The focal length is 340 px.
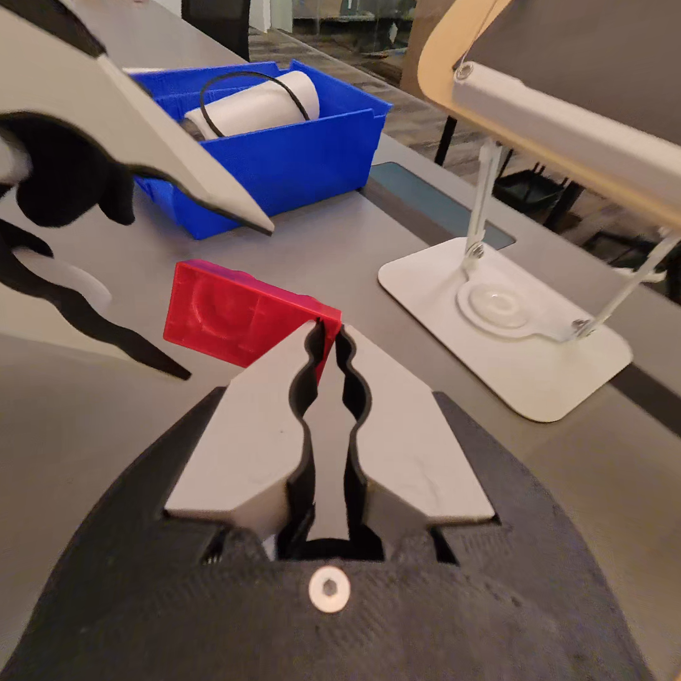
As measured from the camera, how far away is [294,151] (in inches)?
15.21

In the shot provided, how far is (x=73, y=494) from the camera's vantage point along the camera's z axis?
202 millimetres

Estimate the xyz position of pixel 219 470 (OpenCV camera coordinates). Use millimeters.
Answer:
(-26, 28, 69)

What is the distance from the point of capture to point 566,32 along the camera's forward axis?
239 mm

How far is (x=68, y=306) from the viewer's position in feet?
0.373

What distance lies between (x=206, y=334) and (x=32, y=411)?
0.681ft

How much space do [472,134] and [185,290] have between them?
322.3 cm

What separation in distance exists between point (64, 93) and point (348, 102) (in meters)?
0.470

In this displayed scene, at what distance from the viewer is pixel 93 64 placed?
95mm

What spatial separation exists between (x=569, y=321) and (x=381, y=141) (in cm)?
46.2

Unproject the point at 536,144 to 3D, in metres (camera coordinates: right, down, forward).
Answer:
(0.128, -0.128, 0.236)

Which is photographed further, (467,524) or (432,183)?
(432,183)

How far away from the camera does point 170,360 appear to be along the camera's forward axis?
13.1 cm

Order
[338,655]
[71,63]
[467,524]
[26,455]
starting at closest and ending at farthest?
[338,655] → [467,524] → [71,63] → [26,455]

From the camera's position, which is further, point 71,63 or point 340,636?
point 71,63

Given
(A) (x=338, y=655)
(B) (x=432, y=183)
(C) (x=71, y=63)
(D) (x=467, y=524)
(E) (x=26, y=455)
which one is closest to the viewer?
(A) (x=338, y=655)

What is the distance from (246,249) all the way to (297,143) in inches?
5.06

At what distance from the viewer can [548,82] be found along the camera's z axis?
23.7 centimetres

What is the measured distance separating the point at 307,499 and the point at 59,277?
0.449 ft

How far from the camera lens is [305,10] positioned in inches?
165.03

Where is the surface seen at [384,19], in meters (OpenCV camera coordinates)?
(0.500, -3.748, 4.210)

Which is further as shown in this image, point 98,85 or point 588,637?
point 98,85

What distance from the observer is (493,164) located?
304 mm
